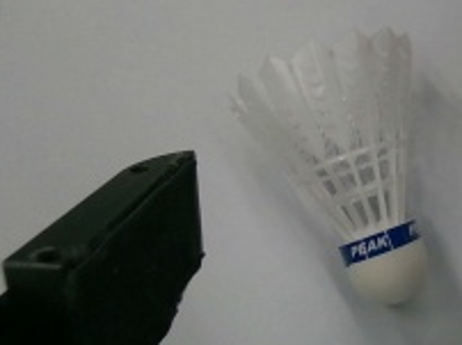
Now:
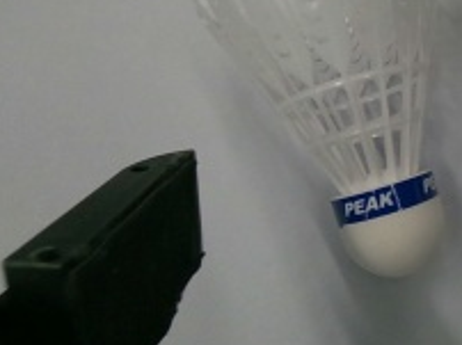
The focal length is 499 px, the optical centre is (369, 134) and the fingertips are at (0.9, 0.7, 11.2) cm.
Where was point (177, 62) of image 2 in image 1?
[204, 145]
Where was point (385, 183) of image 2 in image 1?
[380, 229]
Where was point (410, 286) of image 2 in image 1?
[404, 315]
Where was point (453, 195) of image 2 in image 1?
[434, 239]
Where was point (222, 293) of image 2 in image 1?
[249, 329]
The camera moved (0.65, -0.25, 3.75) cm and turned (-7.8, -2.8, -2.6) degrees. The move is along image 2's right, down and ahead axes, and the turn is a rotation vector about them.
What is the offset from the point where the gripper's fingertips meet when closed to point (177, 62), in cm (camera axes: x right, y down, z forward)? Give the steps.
In image 1: (204, 145)
Lens distortion: small
With the camera's turn undone = (204, 145) rotated by (7.8, 2.8, 2.6) degrees = (231, 70)
Parallax in x = 231 - 177 = 54 px
Pixels from centre = 231 - 369 = -138 px
Depth = (focal length * move right - pixels from centre * move ahead) / parallax = (499 * 0.65 - (-138) * 3.75) / 54 = (324.35 - (-517.5)) / 54 = 841.85 / 54 = 15.6 cm
Right of the camera = (x - centre x) * depth / focal length = (177 - 369) * 15.6 / 499 = -6.0 cm
Down from the camera = (y - centre y) * depth / focal length = (62 - 134) * 15.6 / 499 = -2.3 cm
Offset = (right, down, depth) - fingertips = (-6.0, -2.3, 15.6) - (0.9, 0.7, 11.2) = (-6.9, -3.0, 4.4) cm
Between the fingers? no
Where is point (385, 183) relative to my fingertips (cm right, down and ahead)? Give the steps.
In image 1: (380, 229)
Lens distortion: small
With the camera's turn undone = (380, 229) rotated by (7.8, 2.8, 2.6) degrees = (401, 161)
Parallax in y = 161 - 183 = -22 px
Pixels from centre = 161 - 134 = 27 px
Depth = (focal length * move down - pixels from centre * move ahead) / parallax = (499 * (-0.25) - 27 * 3.75) / (-22) = (-124.75 - 101.25) / (-22) = -226 / (-22) = 10.3 cm
Right of the camera = (x - centre x) * depth / focal length = (385 - 369) * 10.3 / 499 = 0.3 cm
Down from the camera = (y - centre y) * depth / focal length = (183 - 134) * 10.3 / 499 = 1.0 cm
Offset = (right, down, depth) - fingertips = (0.3, 1.0, 10.3) - (0.9, 0.7, 11.2) = (-0.6, 0.3, -0.9) cm
Between the fingers? yes
